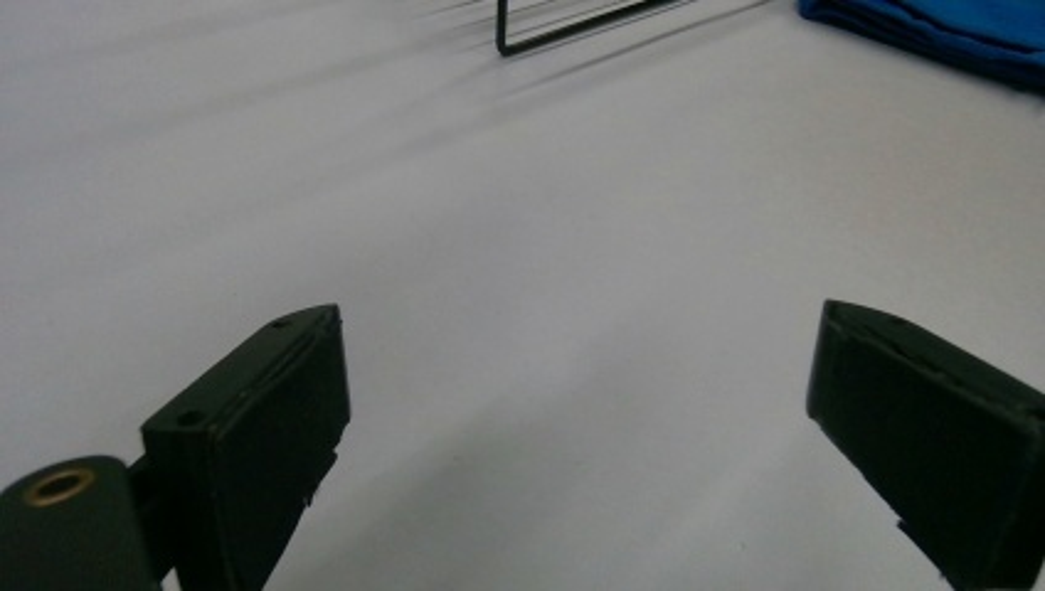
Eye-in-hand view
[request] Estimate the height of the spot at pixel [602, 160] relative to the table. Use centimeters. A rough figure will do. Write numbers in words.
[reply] zero centimetres
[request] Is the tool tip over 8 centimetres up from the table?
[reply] no
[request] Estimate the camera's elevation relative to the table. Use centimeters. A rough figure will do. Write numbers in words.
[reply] thirteen centimetres
